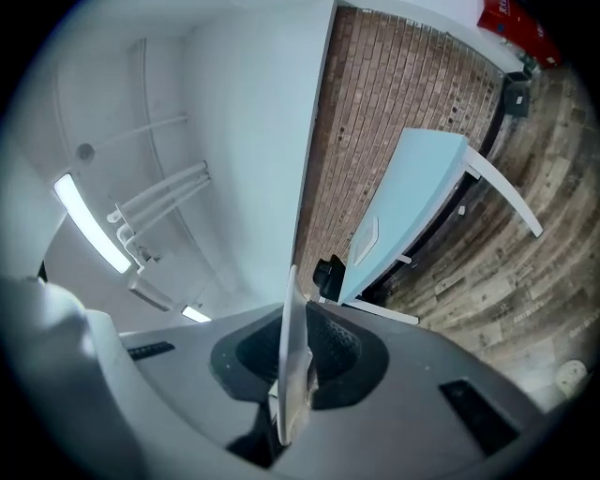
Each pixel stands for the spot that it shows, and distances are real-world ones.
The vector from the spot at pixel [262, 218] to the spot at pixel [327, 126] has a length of 1.3 m.
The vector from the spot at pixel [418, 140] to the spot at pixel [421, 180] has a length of 0.3 m.
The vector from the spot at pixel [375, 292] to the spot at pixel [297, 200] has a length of 1.9 m.
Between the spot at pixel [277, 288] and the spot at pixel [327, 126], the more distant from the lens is the spot at pixel [277, 288].
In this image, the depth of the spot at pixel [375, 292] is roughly 2.0 m.
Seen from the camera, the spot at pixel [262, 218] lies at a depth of 1.8 m.
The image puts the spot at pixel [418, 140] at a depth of 0.5 m.
